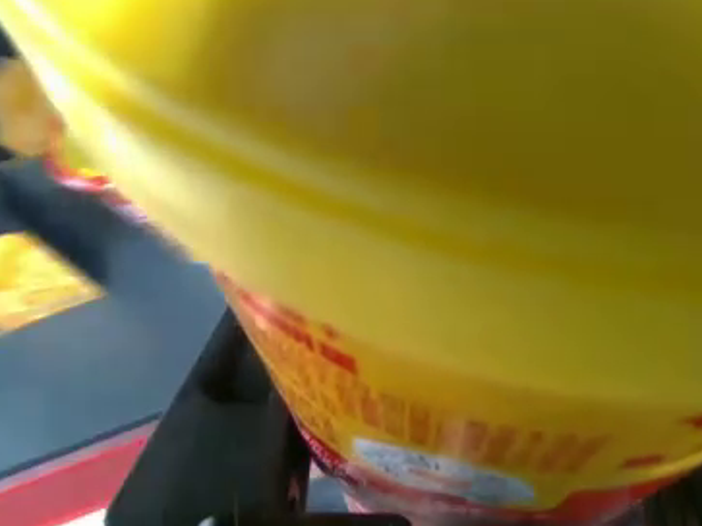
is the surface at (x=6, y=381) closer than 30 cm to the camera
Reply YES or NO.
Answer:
NO
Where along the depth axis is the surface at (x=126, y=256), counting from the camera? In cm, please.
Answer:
41.8 cm
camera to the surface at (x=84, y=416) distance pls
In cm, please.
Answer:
37.0 cm
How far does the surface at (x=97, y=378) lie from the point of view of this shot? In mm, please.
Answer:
380 mm
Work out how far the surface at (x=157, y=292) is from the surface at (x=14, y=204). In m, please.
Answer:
0.092 m
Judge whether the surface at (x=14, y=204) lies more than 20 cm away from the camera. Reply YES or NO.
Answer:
YES
